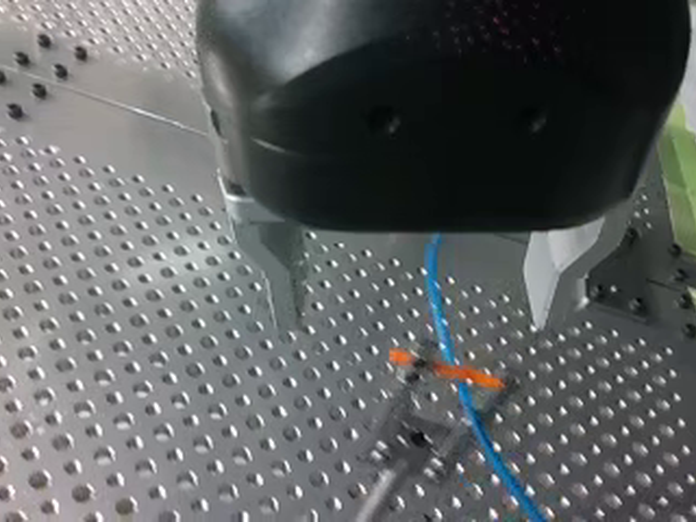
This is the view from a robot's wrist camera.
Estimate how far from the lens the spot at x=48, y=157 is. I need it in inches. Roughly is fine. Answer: About 17 in from the camera.
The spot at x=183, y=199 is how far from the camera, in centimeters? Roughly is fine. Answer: Somewhere near 45 cm.
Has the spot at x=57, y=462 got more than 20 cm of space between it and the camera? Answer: yes
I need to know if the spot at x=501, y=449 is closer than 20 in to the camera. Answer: yes
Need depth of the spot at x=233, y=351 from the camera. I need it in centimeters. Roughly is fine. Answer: About 37 cm from the camera.
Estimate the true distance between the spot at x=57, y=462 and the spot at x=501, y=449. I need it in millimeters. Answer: Looks like 227 mm.
